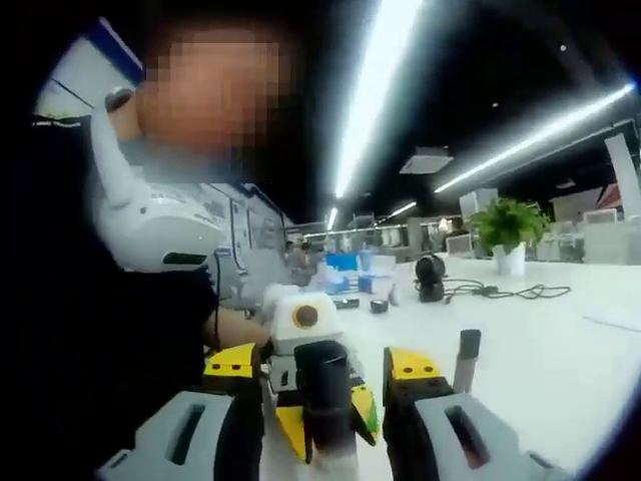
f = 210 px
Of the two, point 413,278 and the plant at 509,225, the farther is point 413,278.
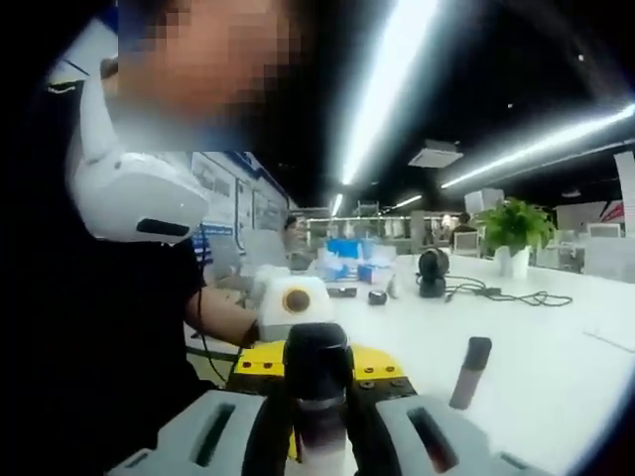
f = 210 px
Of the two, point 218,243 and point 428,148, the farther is point 428,148.
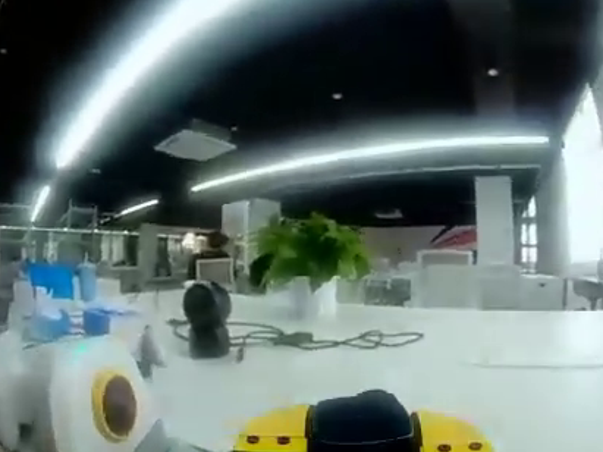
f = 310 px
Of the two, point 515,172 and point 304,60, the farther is point 515,172.
